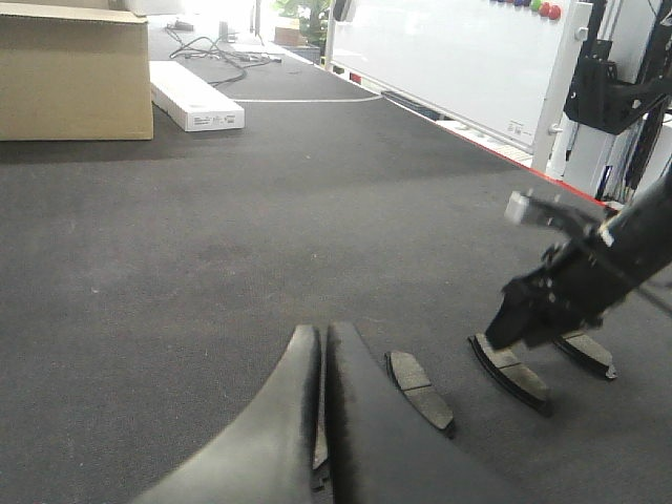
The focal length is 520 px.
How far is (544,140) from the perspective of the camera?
1.158m

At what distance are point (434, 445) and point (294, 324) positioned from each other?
504 millimetres

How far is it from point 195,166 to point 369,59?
1.091 metres

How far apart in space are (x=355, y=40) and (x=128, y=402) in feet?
5.733

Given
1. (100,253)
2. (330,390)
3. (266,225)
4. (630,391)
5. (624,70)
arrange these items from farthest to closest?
(624,70) → (266,225) → (100,253) → (630,391) → (330,390)

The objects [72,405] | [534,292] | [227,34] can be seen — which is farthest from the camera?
[227,34]

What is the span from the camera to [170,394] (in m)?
0.461

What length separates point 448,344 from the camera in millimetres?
563

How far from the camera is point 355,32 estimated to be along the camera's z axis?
1938mm

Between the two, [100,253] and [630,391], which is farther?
[100,253]

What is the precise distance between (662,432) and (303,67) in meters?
1.805

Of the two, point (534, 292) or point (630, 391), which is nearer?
point (534, 292)

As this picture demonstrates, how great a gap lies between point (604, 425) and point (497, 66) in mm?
995

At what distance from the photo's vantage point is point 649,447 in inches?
18.20

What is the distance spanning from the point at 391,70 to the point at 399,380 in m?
1.415

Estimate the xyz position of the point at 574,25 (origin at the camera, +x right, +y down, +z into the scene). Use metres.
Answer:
(0.520, -0.421, 1.074)

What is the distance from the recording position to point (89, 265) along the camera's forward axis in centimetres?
63.8

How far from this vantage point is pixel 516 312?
49.0 cm

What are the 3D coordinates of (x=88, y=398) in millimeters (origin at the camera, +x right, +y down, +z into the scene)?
(-201, 145, 447)

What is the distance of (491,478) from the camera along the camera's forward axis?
66 millimetres

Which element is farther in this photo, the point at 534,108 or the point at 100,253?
the point at 534,108

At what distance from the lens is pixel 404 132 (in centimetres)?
131.5

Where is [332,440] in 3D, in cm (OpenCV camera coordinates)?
(0.2, 3.5, 8.7)
